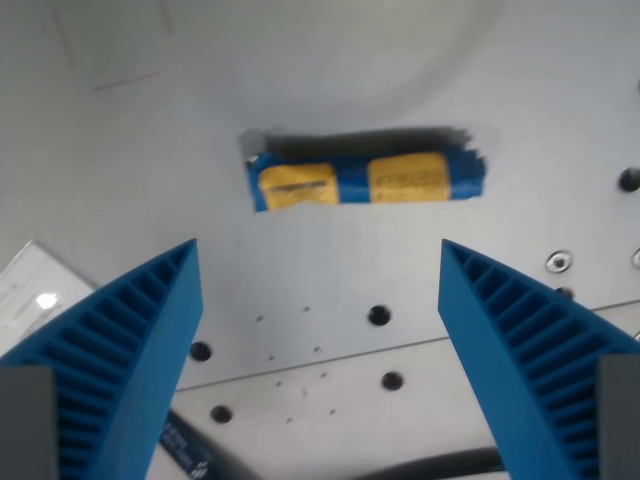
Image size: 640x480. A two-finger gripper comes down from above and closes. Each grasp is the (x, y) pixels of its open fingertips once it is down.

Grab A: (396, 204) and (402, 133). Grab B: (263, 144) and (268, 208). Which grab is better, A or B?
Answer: A

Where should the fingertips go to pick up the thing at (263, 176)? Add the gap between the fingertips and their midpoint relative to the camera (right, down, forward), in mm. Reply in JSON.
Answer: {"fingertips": [[361, 137], [365, 208]], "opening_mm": 50, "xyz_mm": [27, -49, 407]}

